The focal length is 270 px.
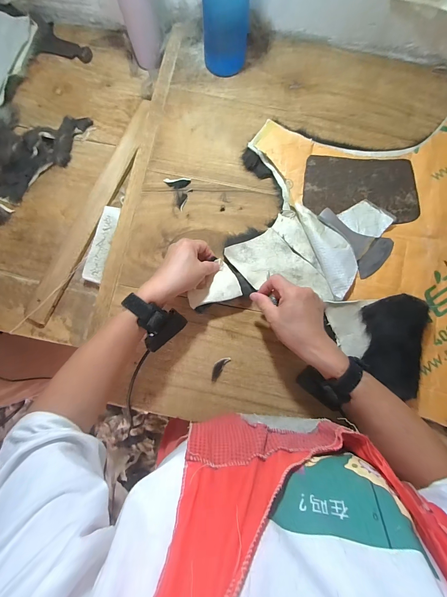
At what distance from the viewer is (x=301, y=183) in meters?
0.507

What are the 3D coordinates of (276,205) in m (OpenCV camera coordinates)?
(0.100, -0.175, 0.510)

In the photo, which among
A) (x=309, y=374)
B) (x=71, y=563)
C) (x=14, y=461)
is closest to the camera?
(x=71, y=563)

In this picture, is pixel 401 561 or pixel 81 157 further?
pixel 81 157

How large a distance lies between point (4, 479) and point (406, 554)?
34.6 cm

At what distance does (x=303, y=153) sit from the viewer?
0.513 m

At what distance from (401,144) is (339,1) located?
0.907 ft

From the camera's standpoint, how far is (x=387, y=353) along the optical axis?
44.3 cm

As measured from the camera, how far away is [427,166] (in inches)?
20.21

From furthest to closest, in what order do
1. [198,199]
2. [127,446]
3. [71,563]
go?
1. [127,446]
2. [198,199]
3. [71,563]

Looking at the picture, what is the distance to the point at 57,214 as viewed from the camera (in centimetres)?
55.2

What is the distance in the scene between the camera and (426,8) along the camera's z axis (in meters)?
0.472

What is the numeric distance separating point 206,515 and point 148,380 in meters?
0.275

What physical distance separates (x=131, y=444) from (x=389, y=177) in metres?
1.461

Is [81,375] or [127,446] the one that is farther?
[127,446]

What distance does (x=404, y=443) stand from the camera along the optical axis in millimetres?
333

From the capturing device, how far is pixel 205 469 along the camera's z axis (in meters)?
0.255

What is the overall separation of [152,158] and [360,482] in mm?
585

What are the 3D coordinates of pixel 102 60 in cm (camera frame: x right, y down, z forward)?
(-27.4, -53.6, 61.5)

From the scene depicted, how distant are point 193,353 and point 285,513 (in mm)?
274

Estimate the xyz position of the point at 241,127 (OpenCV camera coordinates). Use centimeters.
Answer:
(3.6, -33.7, 53.7)

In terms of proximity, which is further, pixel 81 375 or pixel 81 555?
pixel 81 375

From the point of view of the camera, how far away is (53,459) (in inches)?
10.51
